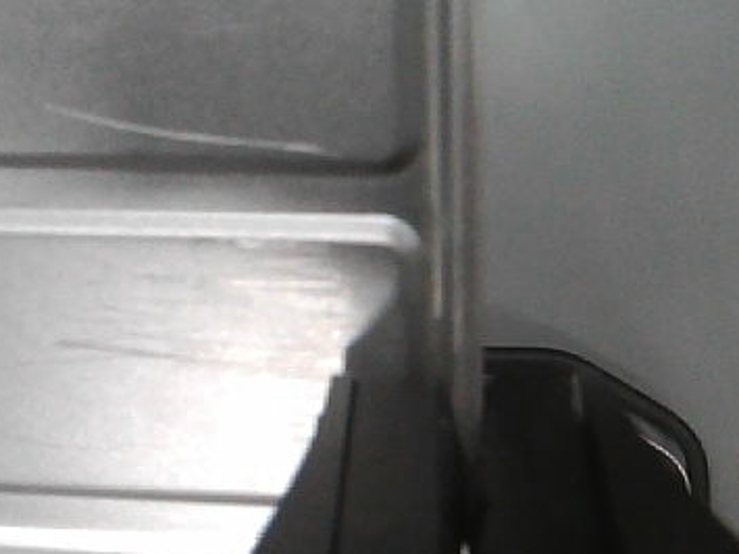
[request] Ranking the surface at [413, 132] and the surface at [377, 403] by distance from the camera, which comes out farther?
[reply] The surface at [413, 132] is farther.
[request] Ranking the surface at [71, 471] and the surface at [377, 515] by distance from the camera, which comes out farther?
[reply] The surface at [71, 471] is farther.
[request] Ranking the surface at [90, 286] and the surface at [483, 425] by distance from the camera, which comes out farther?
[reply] The surface at [90, 286] is farther.
